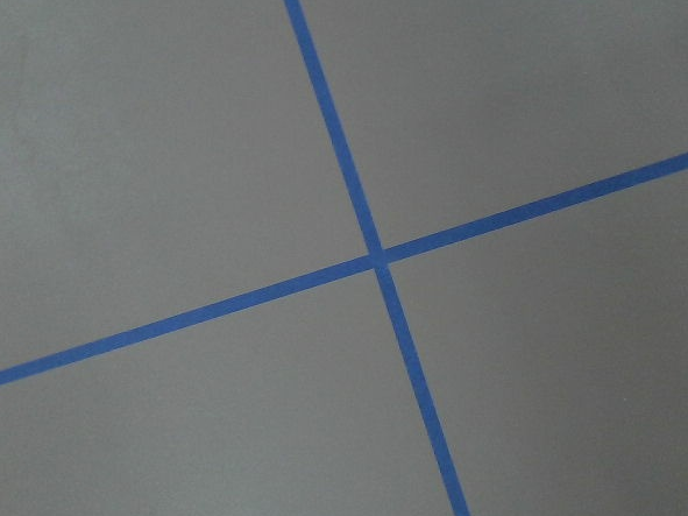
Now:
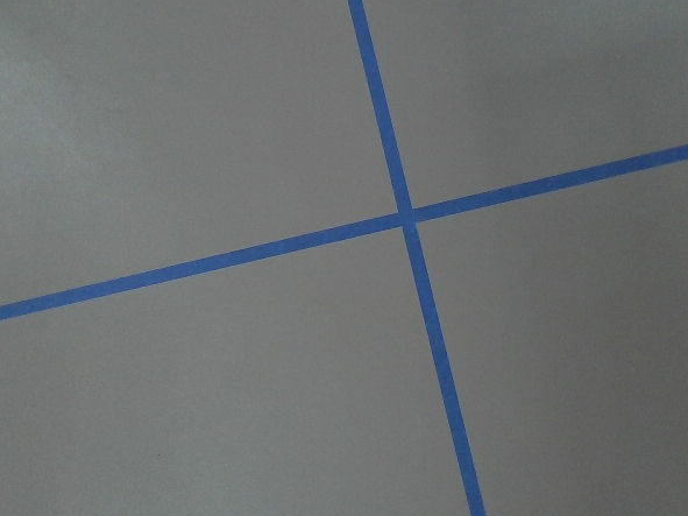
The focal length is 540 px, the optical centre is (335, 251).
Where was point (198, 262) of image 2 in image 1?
[172, 320]
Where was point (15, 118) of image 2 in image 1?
out of view
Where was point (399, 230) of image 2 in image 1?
[371, 272]
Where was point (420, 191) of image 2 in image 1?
[390, 232]
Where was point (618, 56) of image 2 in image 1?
[585, 72]
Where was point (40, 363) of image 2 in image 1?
[27, 432]
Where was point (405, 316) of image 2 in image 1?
[384, 359]
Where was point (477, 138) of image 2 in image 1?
[444, 171]
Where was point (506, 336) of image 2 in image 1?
[489, 372]
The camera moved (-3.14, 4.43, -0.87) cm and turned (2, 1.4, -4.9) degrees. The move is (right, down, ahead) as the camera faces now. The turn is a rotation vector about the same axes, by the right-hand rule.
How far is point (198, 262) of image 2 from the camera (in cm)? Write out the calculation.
In image 1: (172, 320)
Lens distortion: small
Corrected for the turn = (172, 320) rotated by (-2, -1.4, 4.9) degrees = (151, 325)
Shift in y = 325 - 262 = 63 px
Pixels from centre = 325 - 251 = 74 px
Depth = (focal length * move down - pixels from centre * move ahead) / shift = (540 * 4.43 - 74 * (-0.87)) / 63 = (2392.2 - (-64.38)) / 63 = 2456.58 / 63 = 39.0 cm
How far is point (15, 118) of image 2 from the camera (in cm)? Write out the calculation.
In image 1: out of view, so can't triangulate
Estimated depth: about 39.8 cm
